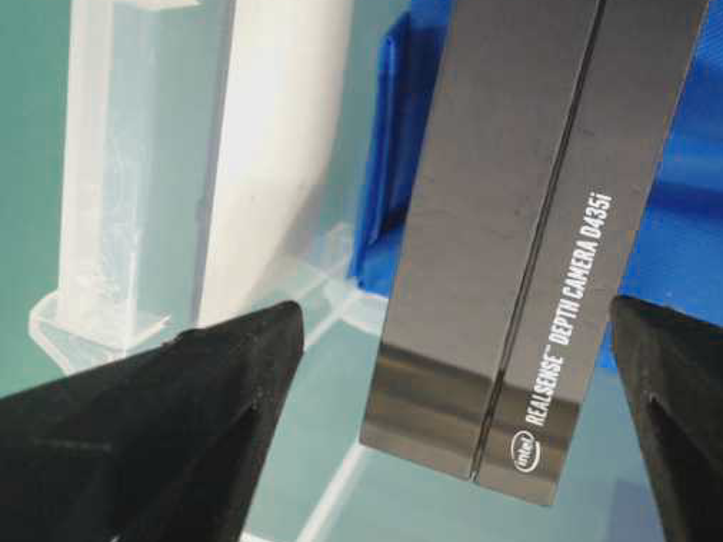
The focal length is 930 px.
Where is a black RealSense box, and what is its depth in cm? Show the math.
Location: (573, 33)
Opposite edges: (422, 153), (640, 220)
Size in the image = √((640 - 422)² + (220 - 153)²) = 228 px
Actual size ≈ 5.2 cm
Distance = focal length · actual size / size in the image = 930 · 5.2 / 228 = 21.2 cm
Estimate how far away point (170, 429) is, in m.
0.111
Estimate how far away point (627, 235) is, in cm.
20.6
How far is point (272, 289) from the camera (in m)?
0.268
